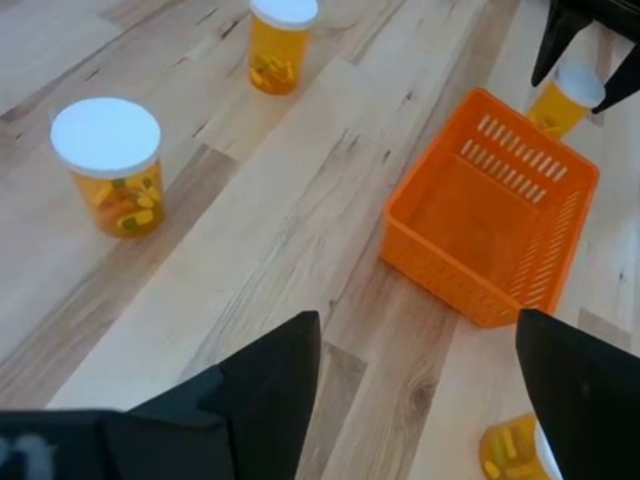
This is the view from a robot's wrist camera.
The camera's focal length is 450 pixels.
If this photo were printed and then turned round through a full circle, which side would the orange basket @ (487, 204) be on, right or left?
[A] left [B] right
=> B
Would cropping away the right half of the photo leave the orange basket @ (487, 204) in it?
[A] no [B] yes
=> A
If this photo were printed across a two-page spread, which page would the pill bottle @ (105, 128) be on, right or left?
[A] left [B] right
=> A
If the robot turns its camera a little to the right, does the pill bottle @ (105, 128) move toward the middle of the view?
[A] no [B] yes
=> A
